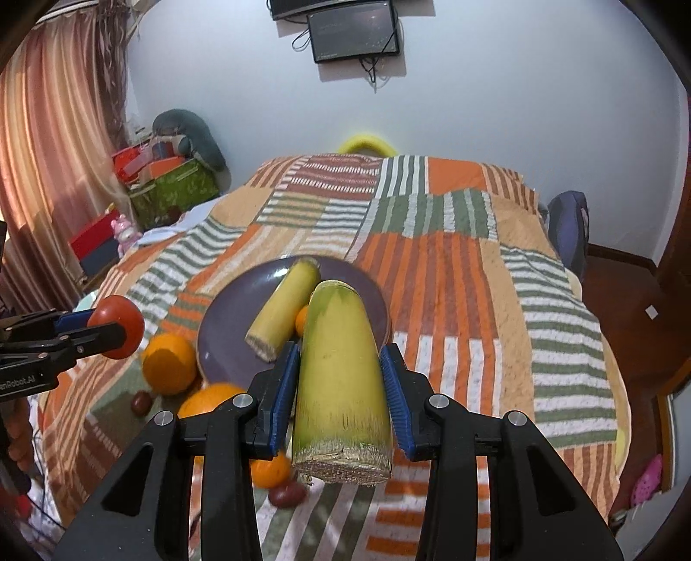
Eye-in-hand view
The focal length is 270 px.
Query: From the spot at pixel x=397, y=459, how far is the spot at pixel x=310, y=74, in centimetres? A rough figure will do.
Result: I get 145 cm.
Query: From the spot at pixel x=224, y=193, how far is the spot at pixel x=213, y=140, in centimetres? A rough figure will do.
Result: I get 40 cm.
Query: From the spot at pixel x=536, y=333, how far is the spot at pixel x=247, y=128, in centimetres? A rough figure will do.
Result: I get 160 cm.
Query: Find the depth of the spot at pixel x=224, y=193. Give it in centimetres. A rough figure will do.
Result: Looks like 163 cm.
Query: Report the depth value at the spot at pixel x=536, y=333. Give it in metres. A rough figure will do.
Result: It's 0.21 m away.
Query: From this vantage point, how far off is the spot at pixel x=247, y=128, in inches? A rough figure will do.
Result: I'd say 50 in.
